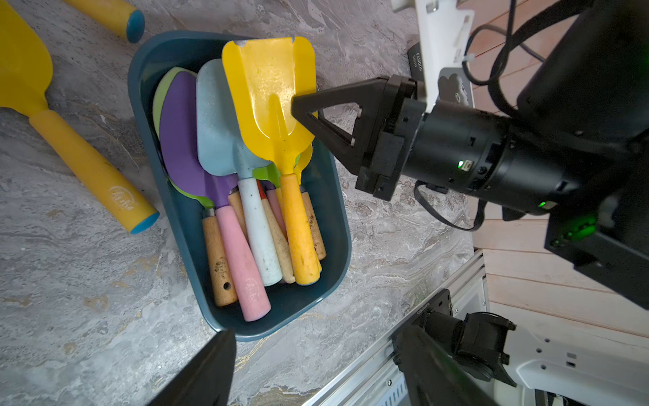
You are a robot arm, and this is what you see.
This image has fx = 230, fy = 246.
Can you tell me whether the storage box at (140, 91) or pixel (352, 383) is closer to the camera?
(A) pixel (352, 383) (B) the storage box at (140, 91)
B
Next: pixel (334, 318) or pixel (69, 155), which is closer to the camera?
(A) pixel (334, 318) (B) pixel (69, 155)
B
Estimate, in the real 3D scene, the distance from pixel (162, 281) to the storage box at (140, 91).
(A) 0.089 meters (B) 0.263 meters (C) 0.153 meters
C
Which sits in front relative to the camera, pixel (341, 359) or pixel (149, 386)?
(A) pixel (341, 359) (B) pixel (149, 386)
B
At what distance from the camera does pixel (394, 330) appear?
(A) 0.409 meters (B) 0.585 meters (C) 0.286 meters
A
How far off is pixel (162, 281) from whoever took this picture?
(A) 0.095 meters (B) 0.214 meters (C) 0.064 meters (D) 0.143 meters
B
